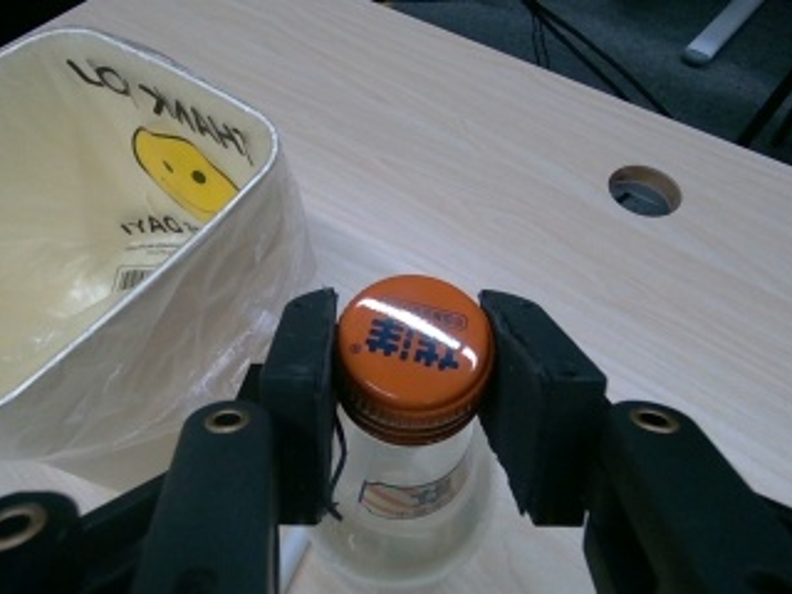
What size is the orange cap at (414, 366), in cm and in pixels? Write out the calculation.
Physical size ≈ 3.0 cm
Opposite edges: (414, 275), (414, 444)
Size in the image = 444 - 275 = 169 px
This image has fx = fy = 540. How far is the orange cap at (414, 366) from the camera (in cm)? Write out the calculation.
Distance = focal length · physical size / size in the image = 540 · 3.0 / 169 = 9.6 cm
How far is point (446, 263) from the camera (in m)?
0.350
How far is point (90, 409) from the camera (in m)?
0.180
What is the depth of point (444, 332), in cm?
9.1
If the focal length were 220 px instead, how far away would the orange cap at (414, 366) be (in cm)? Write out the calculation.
Distance = focal length · physical size / size in the image = 220 · 3.0 / 169 = 3.9 cm
